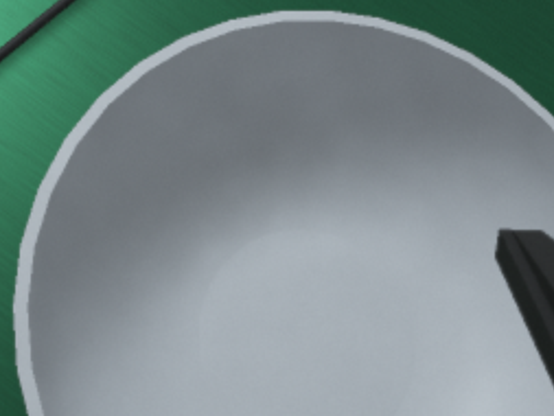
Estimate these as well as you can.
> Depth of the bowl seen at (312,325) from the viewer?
roughly 24.9cm
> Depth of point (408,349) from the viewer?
roughly 25.4cm
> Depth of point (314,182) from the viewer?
roughly 26.1cm
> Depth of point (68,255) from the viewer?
roughly 21.4cm
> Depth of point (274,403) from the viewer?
roughly 23.8cm
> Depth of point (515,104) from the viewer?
roughly 24.2cm
